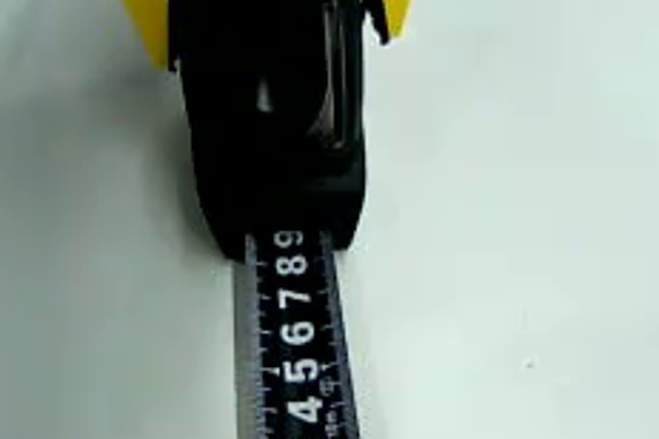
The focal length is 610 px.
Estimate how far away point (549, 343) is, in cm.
15.1
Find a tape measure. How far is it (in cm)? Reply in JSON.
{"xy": [309, 437], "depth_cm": 12.8}
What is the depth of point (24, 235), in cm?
17.9
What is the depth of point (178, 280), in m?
0.167
